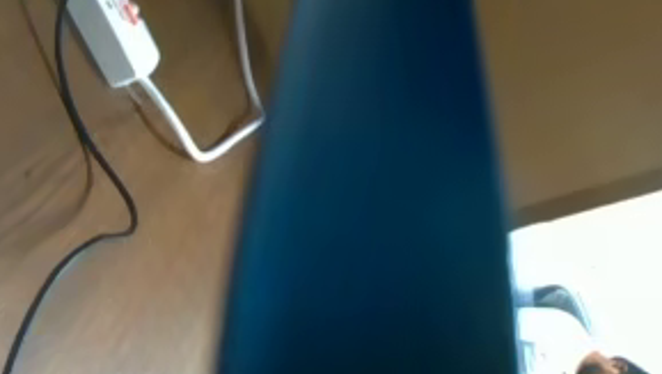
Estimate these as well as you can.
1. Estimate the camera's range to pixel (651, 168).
Pixel (651, 168) appears at a camera distance of 36.6 inches.
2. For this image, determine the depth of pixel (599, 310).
Pixel (599, 310) is at a depth of 111.5 inches.
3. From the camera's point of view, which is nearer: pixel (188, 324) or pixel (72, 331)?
Comparing pixel (188, 324) with pixel (72, 331), the nearer to the camera is pixel (72, 331).
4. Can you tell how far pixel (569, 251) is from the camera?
Pixel (569, 251) is at a depth of 108.7 inches.
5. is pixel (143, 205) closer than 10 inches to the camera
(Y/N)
N.
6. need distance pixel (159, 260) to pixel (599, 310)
The straight-line distance between pixel (159, 260) and pixel (599, 310) is 102.1 inches.
